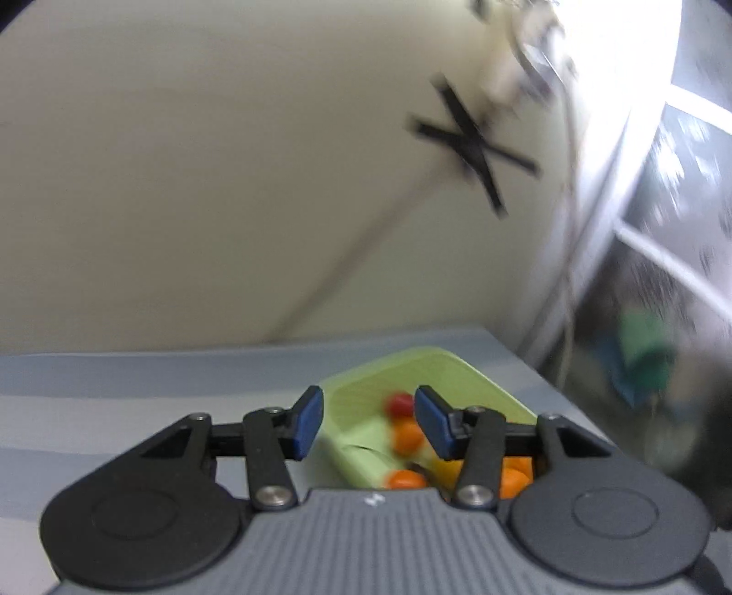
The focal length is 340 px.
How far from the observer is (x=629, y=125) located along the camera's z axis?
0.382 m

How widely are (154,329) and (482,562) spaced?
13.09 inches

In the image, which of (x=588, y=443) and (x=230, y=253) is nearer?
(x=588, y=443)

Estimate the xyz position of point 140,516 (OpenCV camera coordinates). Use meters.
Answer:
(-0.044, 0.038, 0.044)

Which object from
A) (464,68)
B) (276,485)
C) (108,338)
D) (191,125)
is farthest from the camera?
(464,68)

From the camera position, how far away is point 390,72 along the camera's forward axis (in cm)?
25.2

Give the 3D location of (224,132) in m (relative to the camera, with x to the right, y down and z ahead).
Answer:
(-0.117, -0.142, 0.222)

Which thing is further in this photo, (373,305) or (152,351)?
(373,305)

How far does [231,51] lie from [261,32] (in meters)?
0.027

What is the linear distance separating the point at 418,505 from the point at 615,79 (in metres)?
0.655

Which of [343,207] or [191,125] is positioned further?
[343,207]

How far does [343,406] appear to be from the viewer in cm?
26.3

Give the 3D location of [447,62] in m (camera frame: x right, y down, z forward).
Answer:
(0.074, -0.251, 0.267)

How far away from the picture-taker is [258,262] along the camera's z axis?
0.305 metres

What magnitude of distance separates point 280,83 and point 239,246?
0.484ft

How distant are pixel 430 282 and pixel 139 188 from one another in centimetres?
35.2

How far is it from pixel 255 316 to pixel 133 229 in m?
0.153

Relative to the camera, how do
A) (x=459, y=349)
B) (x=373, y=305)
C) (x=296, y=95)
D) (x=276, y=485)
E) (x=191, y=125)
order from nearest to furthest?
(x=276, y=485)
(x=191, y=125)
(x=296, y=95)
(x=373, y=305)
(x=459, y=349)

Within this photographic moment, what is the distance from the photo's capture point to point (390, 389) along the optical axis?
0.994ft

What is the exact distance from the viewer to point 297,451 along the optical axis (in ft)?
0.311

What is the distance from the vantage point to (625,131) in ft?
1.279

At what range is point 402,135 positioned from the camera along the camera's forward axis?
0.981 feet

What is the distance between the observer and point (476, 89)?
0.298 metres
